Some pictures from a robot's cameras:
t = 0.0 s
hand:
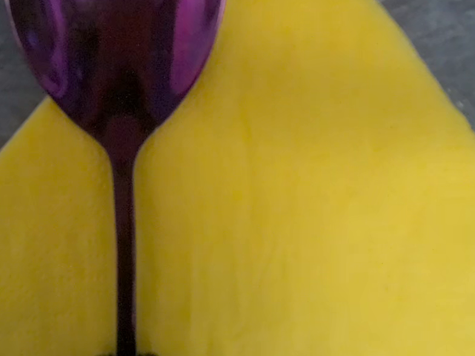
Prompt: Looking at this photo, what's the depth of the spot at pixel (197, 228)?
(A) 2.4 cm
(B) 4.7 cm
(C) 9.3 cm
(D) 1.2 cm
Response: (C) 9.3 cm

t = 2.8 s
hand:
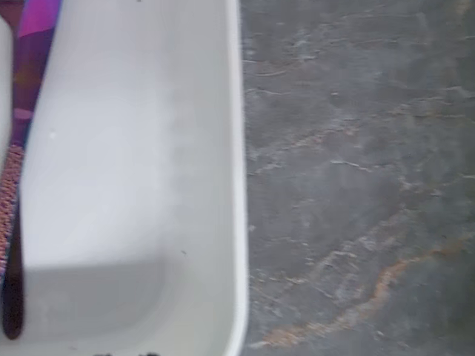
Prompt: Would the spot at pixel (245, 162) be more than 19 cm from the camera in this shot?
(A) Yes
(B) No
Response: (A) Yes

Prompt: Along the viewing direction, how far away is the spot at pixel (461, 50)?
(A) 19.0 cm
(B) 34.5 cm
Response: (B) 34.5 cm

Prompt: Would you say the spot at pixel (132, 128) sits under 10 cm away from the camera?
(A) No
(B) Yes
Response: (A) No

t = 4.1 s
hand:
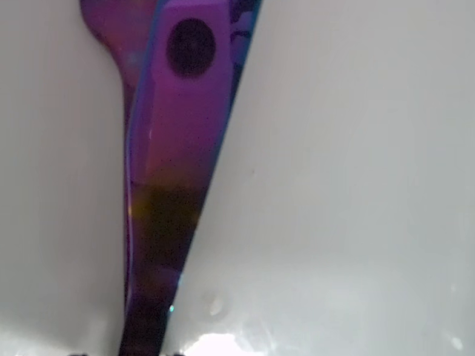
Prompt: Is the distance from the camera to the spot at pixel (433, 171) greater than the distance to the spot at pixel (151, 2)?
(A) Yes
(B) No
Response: (A) Yes

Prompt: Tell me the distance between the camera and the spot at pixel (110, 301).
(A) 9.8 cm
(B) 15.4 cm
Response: (A) 9.8 cm

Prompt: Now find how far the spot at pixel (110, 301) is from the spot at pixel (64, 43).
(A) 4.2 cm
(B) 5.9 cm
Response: (B) 5.9 cm

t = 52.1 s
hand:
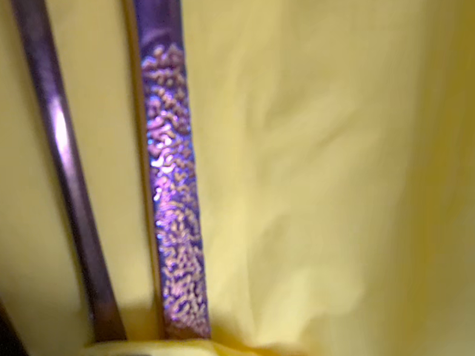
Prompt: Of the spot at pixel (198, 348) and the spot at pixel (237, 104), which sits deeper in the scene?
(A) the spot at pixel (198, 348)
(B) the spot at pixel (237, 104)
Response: (A) the spot at pixel (198, 348)

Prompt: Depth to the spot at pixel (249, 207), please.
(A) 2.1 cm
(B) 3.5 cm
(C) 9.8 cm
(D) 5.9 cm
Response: (C) 9.8 cm

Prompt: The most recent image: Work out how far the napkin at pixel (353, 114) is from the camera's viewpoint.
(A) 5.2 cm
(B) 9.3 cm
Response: (B) 9.3 cm

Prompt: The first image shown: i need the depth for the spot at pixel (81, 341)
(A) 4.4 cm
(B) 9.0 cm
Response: (B) 9.0 cm

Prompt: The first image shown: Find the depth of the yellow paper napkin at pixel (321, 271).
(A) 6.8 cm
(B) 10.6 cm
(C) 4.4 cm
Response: (B) 10.6 cm

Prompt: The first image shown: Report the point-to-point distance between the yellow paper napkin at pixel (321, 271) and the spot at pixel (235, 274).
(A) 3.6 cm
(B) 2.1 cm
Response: (B) 2.1 cm

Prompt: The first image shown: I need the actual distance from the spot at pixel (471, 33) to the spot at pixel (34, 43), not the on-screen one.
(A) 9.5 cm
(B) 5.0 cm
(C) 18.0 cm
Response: (A) 9.5 cm

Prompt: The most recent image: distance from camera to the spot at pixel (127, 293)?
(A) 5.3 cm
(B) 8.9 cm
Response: (B) 8.9 cm

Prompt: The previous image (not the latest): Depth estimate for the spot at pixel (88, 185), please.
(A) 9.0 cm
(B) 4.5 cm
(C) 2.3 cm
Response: (A) 9.0 cm

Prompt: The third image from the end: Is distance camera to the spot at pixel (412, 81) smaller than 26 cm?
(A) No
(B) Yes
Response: (A) No

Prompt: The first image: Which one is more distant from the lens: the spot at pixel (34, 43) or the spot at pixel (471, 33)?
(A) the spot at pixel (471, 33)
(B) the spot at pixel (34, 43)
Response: (A) the spot at pixel (471, 33)

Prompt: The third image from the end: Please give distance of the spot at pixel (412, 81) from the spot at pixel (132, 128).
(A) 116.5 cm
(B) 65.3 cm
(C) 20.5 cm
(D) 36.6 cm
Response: (C) 20.5 cm

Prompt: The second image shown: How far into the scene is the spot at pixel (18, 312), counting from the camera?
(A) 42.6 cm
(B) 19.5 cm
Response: (B) 19.5 cm

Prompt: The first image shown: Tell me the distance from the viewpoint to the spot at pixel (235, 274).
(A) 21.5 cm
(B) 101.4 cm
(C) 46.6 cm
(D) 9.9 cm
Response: (D) 9.9 cm

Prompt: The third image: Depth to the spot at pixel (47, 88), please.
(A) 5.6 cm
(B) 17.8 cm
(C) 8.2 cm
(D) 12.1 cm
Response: (C) 8.2 cm

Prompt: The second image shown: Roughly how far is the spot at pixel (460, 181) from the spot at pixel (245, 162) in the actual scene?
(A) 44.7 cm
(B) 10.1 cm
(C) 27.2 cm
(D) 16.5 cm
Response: (D) 16.5 cm

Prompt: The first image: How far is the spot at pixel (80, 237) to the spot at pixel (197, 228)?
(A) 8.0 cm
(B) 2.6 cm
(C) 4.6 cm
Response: (B) 2.6 cm

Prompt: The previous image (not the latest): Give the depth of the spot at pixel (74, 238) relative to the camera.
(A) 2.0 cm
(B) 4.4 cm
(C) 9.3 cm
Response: (C) 9.3 cm

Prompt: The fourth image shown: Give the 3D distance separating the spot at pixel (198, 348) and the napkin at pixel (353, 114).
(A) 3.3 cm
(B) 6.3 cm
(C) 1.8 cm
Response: (B) 6.3 cm

